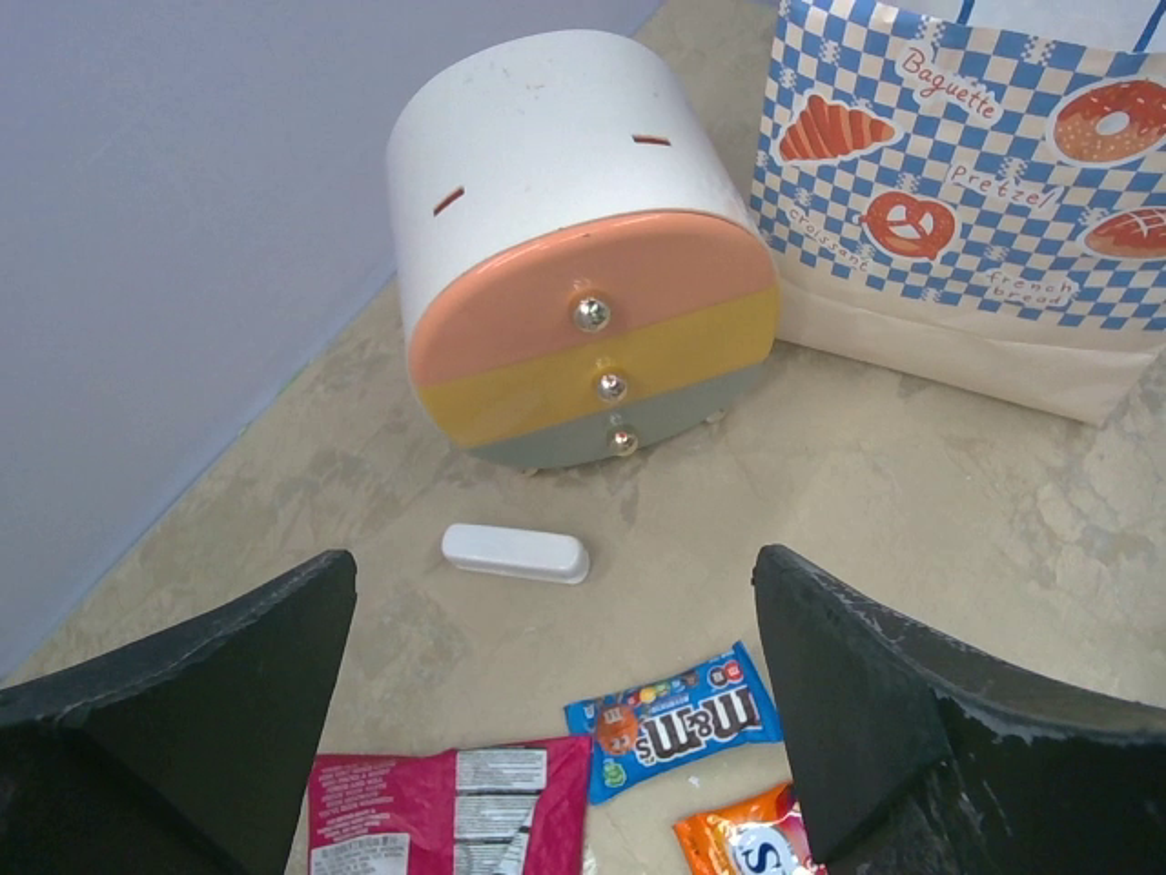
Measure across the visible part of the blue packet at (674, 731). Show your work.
Real size ≈ 5.2 cm
Edge pixels: (657, 682), (685, 762)
Size in the image = √((685 − 657)² + (762 − 682)²) = 85 px
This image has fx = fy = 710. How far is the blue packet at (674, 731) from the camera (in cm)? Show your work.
Distance from the camera = focal length × real size / size in the image = 710 × 5.2 / 85 = 43.4 cm
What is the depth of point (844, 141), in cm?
39.9
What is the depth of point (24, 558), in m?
0.546
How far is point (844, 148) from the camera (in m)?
0.402
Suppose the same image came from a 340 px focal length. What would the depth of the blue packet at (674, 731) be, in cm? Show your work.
Distance from the camera = focal length × real size / size in the image = 340 × 5.2 / 85 = 20.8 cm
